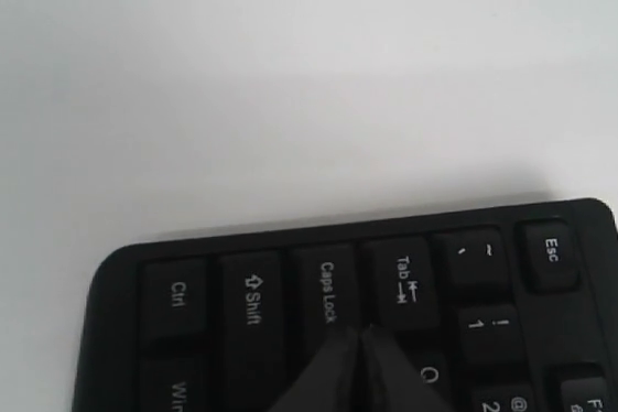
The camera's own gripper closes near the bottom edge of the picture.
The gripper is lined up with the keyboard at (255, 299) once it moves 0.025 meters to the left and 0.013 meters up.
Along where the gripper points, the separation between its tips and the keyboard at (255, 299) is 0.020 meters.
